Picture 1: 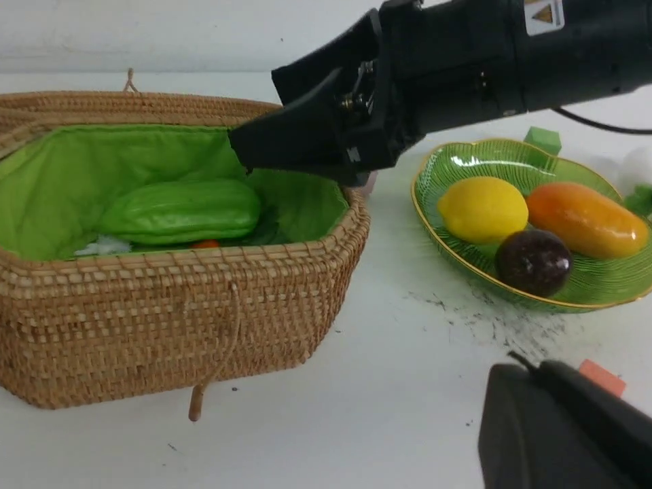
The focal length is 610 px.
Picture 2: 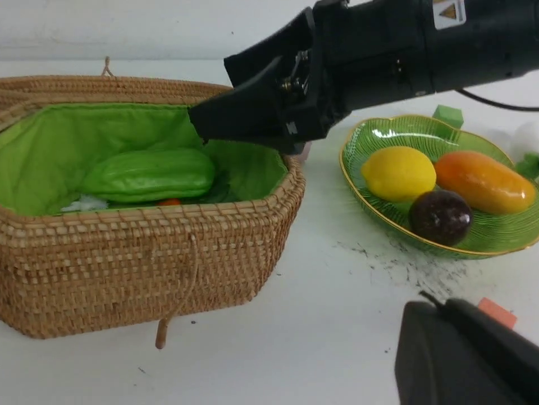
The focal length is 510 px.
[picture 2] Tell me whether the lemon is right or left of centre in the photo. right
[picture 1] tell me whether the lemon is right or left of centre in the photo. right
